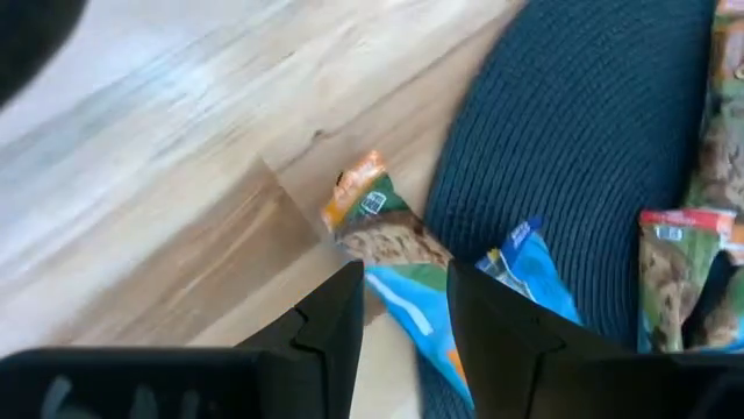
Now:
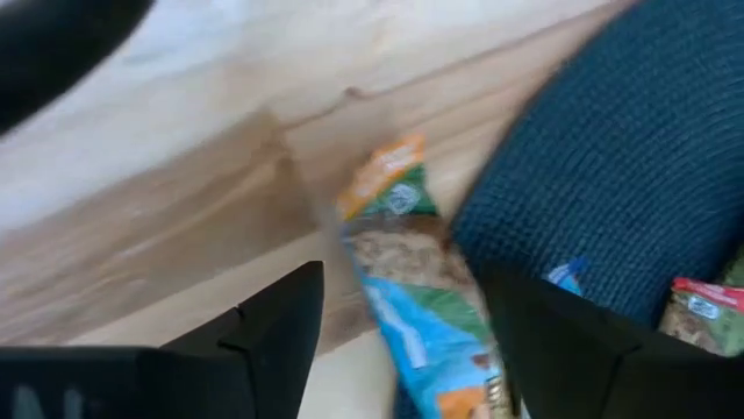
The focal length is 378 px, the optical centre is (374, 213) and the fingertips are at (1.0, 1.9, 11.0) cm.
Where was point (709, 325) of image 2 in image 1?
[678, 246]
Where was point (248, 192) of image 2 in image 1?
[260, 226]
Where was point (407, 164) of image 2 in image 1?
[373, 176]
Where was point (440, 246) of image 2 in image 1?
[412, 231]
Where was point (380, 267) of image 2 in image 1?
[369, 257]
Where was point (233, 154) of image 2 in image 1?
[243, 200]
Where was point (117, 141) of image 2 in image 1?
[158, 213]
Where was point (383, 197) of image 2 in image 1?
[360, 204]
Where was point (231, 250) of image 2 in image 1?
[259, 273]
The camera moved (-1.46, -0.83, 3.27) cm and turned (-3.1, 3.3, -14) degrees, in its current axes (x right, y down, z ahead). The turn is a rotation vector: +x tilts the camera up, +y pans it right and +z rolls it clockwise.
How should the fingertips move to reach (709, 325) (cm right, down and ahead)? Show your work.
Same point in image 1: (678, 246)
Lens distortion: small
With the camera's turn undone = (678, 246) rotated by (3.1, -3.3, 14) degrees = (628, 291)
Disparity in x = 628 - 709 = -81 px
Pixels from centre = 628 - 374 = 254 px
Depth = (focal length * move right - pixels from centre * move ahead) / disparity = (378 * (-1.46) - 254 * 3.27) / (-81) = (-551.88 - 830.58) / (-81) = -1382.46 / (-81) = 17.1 cm
Right of the camera ~ 15.4 cm
Down from the camera ~ 5.1 cm
Offset = (right, down, depth) - fingertips = (15.4, 5.1, 17.1) - (1.0, 1.9, 11.0) = (14.4, 3.2, 6.1) cm
Between the fingers? no
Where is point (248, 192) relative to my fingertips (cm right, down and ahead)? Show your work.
Same point in image 1: (260, 226)
Lens distortion: small
With the camera's turn undone = (260, 226) rotated by (3.1, -3.3, 14) degrees = (239, 175)
Disparity in y = 175 - 192 = -17 px
Pixels from centre = 175 - 213 = -38 px
Depth = (focal length * move down - pixels from centre * move ahead) / disparity = (378 * (-0.83) - (-38) * 3.27) / (-17) = (-313.74 - (-124.26)) / (-17) = -189.48 / (-17) = 11.1 cm
Right of the camera = (x - centre x) * depth / focal length = (248 - 374) * 11.1 / 378 = -3.7 cm
Down from the camera = (y - centre y) * depth / focal length = (192 - 213) * 11.1 / 378 = -0.6 cm
Offset = (right, down, depth) - fingertips = (-3.7, -0.6, 11.1) - (1.0, 1.9, 11.0) = (-4.7, -2.5, 0.1) cm
Between the fingers? no
